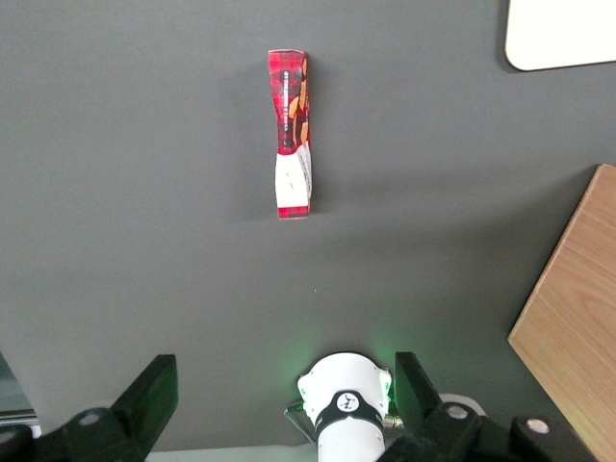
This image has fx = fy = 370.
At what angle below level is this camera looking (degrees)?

66

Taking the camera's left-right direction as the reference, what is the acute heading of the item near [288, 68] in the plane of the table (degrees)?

89

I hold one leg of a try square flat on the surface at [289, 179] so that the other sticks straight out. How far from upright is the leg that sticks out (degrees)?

2

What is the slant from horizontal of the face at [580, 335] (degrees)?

89

